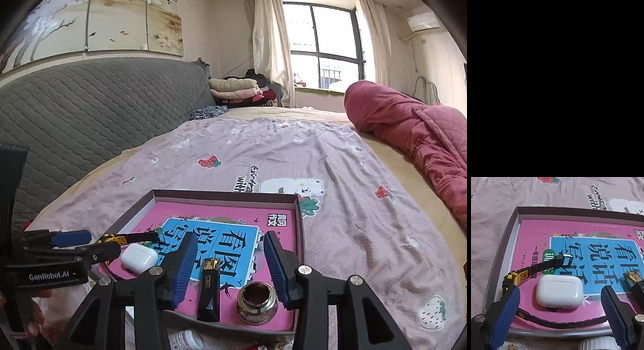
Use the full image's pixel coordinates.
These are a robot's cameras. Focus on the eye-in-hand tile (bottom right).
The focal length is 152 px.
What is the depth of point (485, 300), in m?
0.150
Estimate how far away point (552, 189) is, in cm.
39.8
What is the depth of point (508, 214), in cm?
30.1
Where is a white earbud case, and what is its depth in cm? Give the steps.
Pixel: (559, 291)
Endpoints: (536, 291), (583, 294)
Span in the image = √((583 − 536)² + (294 − 291)²) = 47 px
Real span ≈ 5.9 cm
Depth = focal length × real span ÷ span in the image = 152 × 5.9 ÷ 47 = 19.1 cm
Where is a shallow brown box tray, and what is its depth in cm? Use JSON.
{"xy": [505, 239], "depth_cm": 22.7}
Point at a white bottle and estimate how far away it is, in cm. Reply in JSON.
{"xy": [599, 349], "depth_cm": 12.7}
